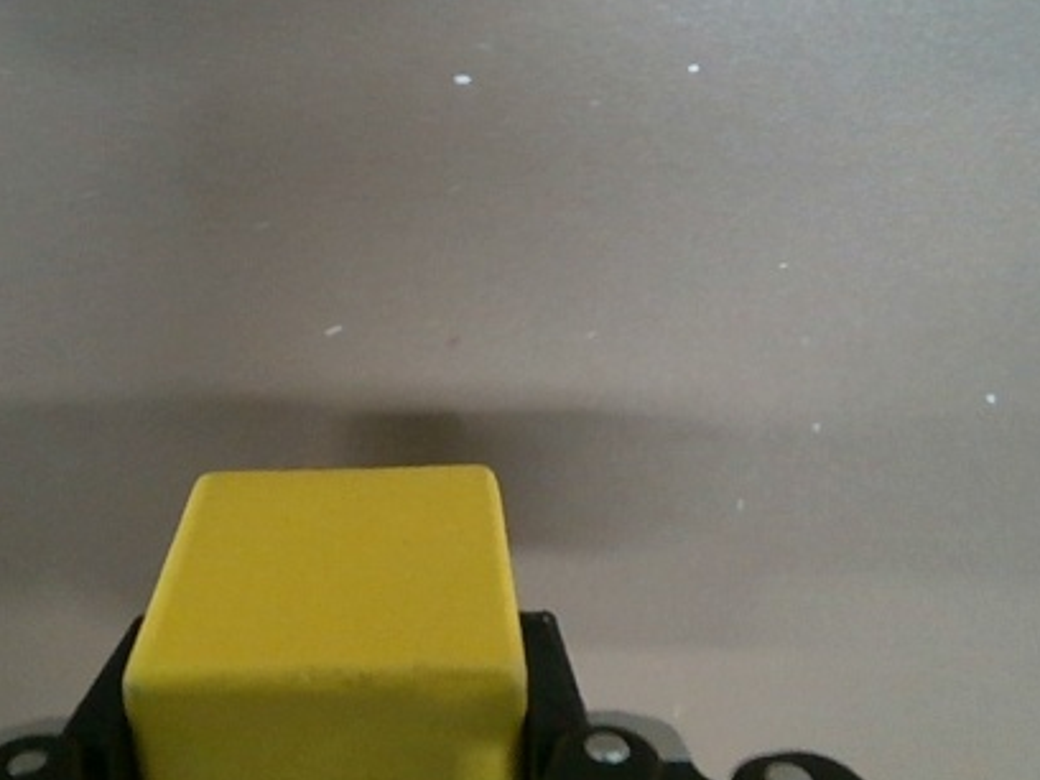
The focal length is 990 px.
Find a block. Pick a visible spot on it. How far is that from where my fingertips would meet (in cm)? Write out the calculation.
Where the fingertips would meet: pixel (344, 661), depth ≈ 16.4 cm
Block: pixel (327, 679), depth ≈ 11.5 cm
Forward = object depth - fingertip depth = 11.5 - 16.4 = -4.9 cm
Right of the fingertips ≈ 0.1 cm
Down from the fingertips ≈ -1.6 cm
Total distance = √(forward² + right² + down²) = √((-4.9)² + 0.1² + (-1.6)²) = 5.2 cm
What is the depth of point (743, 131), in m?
0.159
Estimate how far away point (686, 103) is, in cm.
15.8
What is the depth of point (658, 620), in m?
0.198
